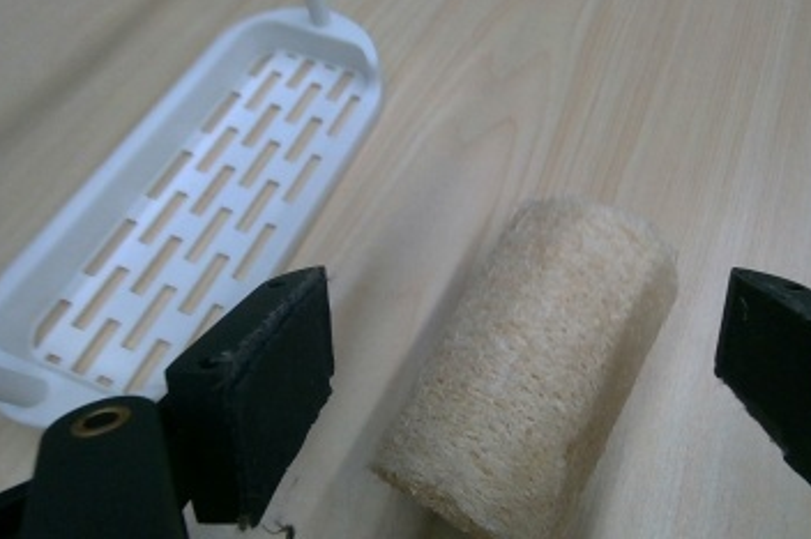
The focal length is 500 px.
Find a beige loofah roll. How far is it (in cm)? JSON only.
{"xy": [535, 367], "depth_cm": 10.6}
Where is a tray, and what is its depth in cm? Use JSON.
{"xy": [178, 229], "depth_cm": 16.9}
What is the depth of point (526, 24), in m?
0.224
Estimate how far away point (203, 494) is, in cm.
6.6
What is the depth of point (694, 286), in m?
0.170
